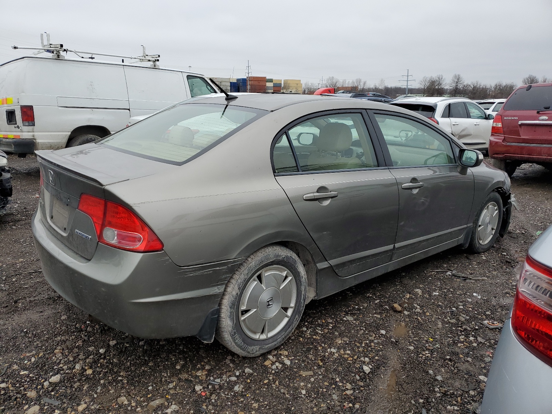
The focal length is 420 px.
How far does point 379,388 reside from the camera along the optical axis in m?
2.37

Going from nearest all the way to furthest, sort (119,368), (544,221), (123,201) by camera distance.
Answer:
(123,201) → (119,368) → (544,221)

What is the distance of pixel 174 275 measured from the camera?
6.79ft

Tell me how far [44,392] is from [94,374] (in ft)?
0.83

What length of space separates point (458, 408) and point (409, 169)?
175 cm

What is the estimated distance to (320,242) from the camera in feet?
8.79

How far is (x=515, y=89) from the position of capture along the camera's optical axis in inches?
311

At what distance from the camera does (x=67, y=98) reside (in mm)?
7488

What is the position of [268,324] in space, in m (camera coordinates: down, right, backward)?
(0.72, -0.05, -2.55)

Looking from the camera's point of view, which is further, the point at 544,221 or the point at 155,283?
the point at 544,221

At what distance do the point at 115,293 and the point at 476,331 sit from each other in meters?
2.46

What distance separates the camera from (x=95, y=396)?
2.21 m

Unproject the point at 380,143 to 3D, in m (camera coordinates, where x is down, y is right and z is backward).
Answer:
(-0.49, 0.80, -3.19)

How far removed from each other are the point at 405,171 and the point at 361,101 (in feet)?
2.14

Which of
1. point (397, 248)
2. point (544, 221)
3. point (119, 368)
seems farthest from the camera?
point (544, 221)

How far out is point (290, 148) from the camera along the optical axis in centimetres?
268

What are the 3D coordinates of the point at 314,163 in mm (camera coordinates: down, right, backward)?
(-292, 257, -2777)

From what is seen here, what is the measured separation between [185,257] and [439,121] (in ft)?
30.2

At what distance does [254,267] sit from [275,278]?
217 millimetres

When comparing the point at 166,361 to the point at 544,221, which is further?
the point at 544,221

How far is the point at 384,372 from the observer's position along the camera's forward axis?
2.50 meters

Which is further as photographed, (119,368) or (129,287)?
(119,368)

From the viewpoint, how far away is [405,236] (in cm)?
329
